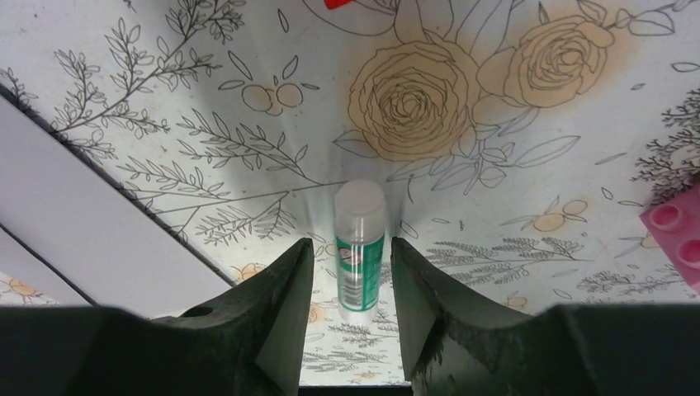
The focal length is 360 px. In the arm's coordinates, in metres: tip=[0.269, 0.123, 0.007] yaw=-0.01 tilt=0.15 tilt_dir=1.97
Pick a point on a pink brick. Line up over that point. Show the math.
Pink brick: at (672, 219)
Spot straight below the gripper: (351, 245)
Error right in the image: about 0.115 m
Error up in the image: about 0.024 m
Image right, in the arm's axes = (cos(yaw), sin(yaw)) = (cos(-0.01), sin(-0.01)) = (1.000, -0.010)
Image up, in the arm's axes = (-sin(yaw), cos(yaw)) = (0.010, 1.000)
Move = error right * image right + error up * image up = 0.115 * (1.000, -0.010) + 0.024 * (0.010, 1.000) = (0.115, 0.023) m
Target = tip + move = (0.269, 0.123) + (0.115, 0.023) = (0.384, 0.146) m
Length of the move = sqrt(0.115^2 + 0.023^2) = 0.117 m
Already lined up (within 0.02 m)? 0.117 >= 0.02, so no
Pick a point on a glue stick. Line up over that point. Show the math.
Glue stick: at (361, 204)
Spot straight below the gripper: (351, 245)
Error right in the image: about 0.004 m
Error up in the image: about 0.026 m
Image right, in the arm's axes = (cos(yaw), sin(yaw)) = (cos(-0.01), sin(-0.01)) = (1.000, -0.010)
Image up, in the arm's axes = (-sin(yaw), cos(yaw)) = (0.010, 1.000)
Move = error right * image right + error up * image up = 0.004 * (1.000, -0.010) + 0.026 * (0.010, 1.000) = (0.004, 0.026) m
Target = tip + move = (0.269, 0.123) + (0.004, 0.026) = (0.273, 0.149) m
Length of the move = sqrt(0.004^2 + 0.026^2) = 0.026 m
Already lined up (within 0.02 m)? 0.026 >= 0.02, so no
